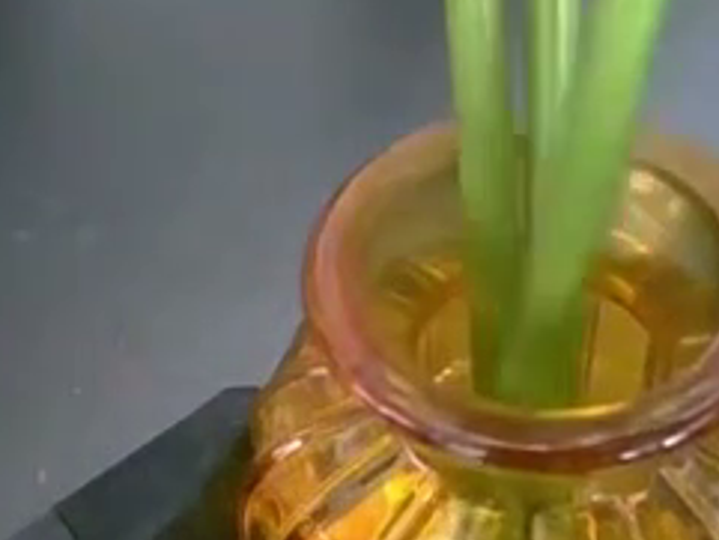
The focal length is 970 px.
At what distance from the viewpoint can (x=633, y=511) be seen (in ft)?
0.248

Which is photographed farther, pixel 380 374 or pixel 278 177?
pixel 278 177

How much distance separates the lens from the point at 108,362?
20.9 cm

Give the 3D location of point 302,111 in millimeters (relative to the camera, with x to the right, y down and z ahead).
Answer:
(-14, -40, 249)

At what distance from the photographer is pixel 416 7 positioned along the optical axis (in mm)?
272

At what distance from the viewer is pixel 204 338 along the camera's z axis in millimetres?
212

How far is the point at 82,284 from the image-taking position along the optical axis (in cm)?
22.1

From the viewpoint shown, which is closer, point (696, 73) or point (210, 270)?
point (210, 270)

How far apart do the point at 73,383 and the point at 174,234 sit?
0.041 m

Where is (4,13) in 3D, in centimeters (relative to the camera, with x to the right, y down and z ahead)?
(-9.4, -6.9, 27.0)

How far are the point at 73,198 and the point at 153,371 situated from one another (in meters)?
0.052

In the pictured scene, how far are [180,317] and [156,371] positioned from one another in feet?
0.045

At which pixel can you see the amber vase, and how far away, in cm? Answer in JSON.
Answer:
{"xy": [526, 508], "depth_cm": 7.6}

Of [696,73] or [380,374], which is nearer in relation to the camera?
[380,374]

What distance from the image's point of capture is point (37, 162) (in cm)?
24.0

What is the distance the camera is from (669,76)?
0.256 metres

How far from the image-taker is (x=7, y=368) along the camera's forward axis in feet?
0.685

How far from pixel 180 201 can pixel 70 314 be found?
0.122 feet
